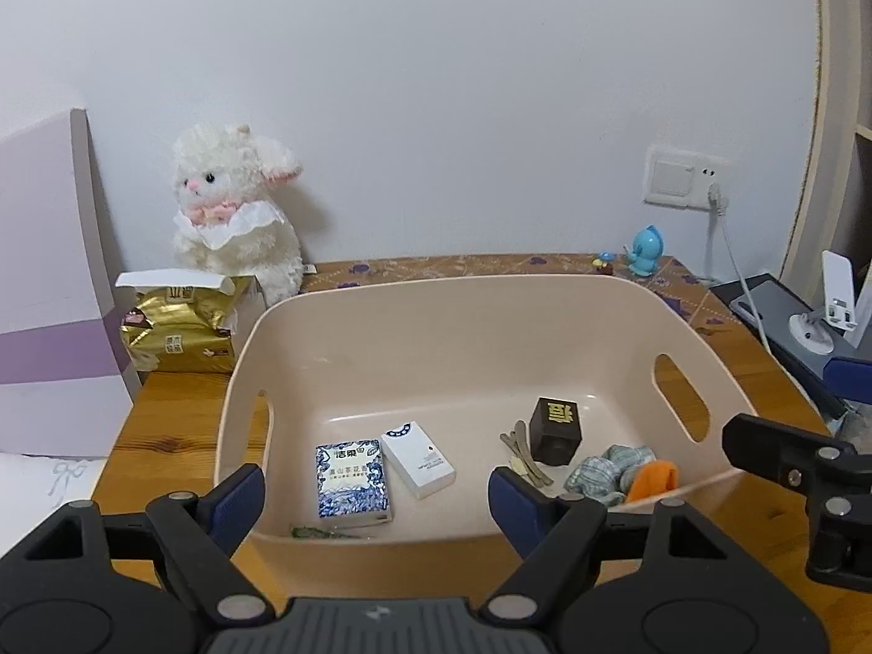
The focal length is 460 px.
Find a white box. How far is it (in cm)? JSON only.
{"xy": [423, 468], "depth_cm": 32.4}
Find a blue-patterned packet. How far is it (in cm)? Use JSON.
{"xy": [347, 468], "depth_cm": 31.7}
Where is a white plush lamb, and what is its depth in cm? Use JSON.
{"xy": [230, 228], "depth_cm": 45.8}
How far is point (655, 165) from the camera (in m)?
0.54
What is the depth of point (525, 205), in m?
0.59
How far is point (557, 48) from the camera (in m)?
0.45
